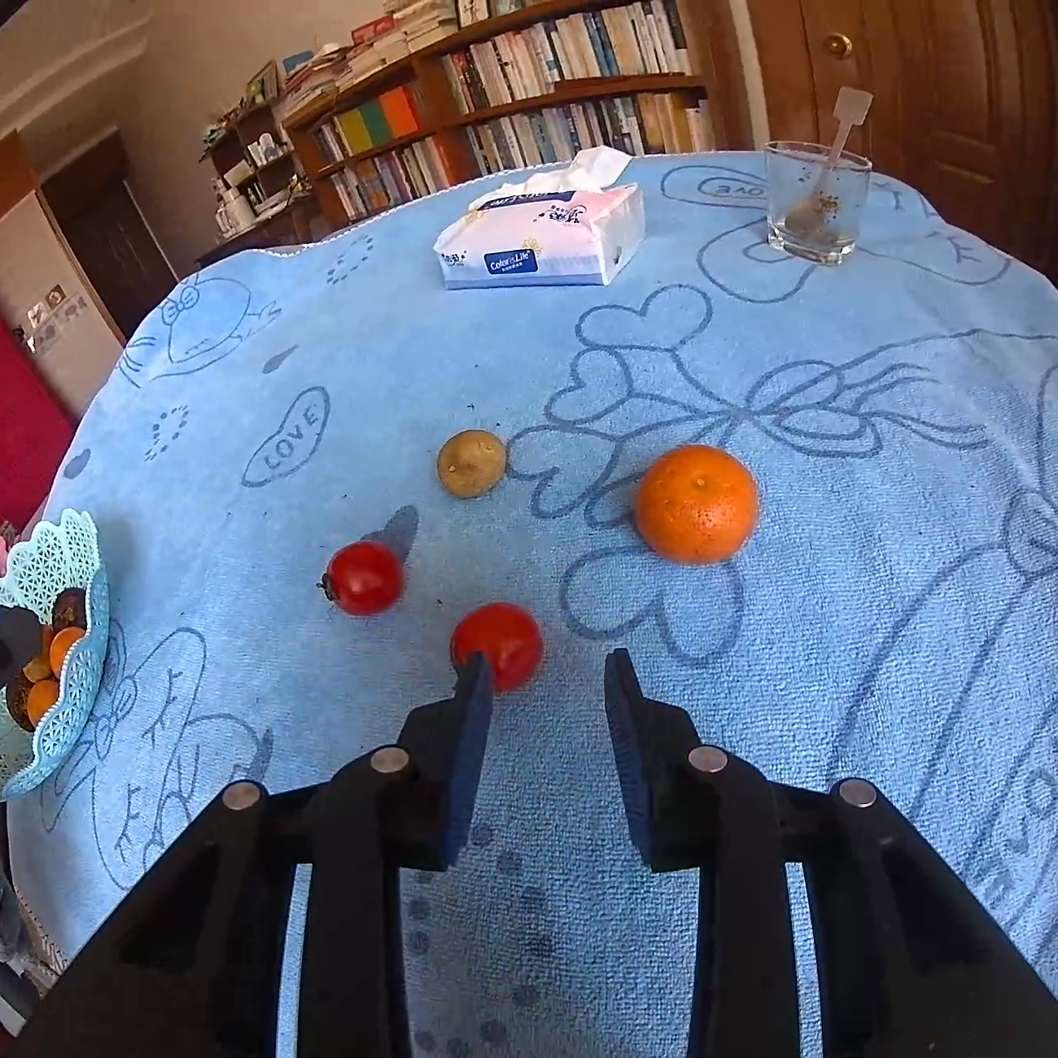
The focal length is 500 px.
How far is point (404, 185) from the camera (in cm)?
140.3
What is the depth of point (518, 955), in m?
0.101
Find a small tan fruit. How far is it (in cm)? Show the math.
Pixel: (469, 465)
Endpoints: (437, 463), (505, 463)
Apparent span = 505 - 437 = 68 px
Physical span ~ 2.7 cm
Distance from the camera = focal length * physical span / apparent span = 500 * 2.7 / 68 = 19.9 cm
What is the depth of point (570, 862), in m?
0.118
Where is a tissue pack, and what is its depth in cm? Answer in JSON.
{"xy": [554, 237], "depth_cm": 26.4}
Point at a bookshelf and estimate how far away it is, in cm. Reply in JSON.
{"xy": [451, 141], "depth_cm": 113.9}
